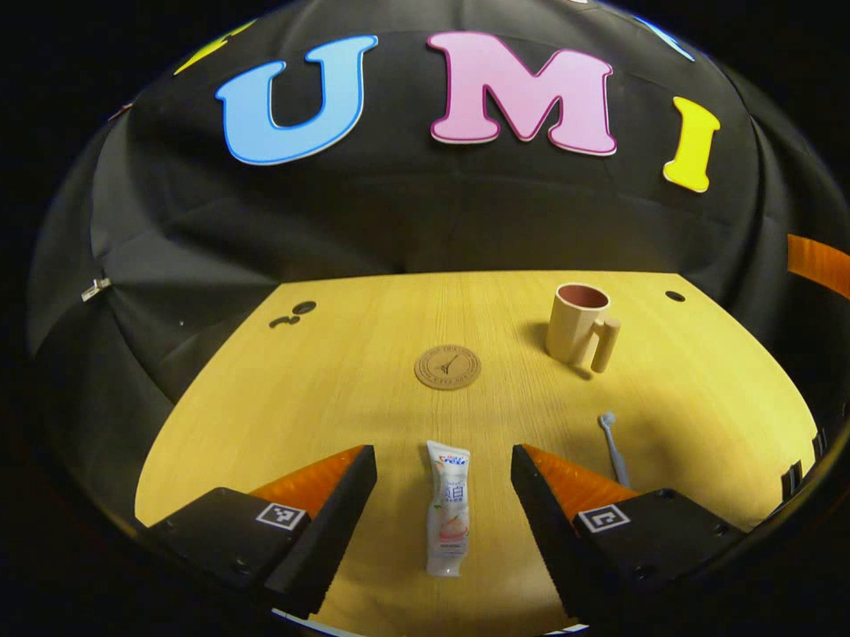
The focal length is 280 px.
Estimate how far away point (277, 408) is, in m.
0.314
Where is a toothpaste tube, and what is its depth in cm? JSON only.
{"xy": [448, 509], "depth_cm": 19.9}
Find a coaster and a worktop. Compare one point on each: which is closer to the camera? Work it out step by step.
Coaster: at (448, 366), depth ~ 37.8 cm
Worktop: at (307, 398), depth ~ 33.3 cm
Compare the depths: 33.3 < 37.8
Closer to the camera: worktop
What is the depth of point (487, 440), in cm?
28.1
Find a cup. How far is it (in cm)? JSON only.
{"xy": [578, 323], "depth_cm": 33.6}
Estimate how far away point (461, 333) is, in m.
0.442
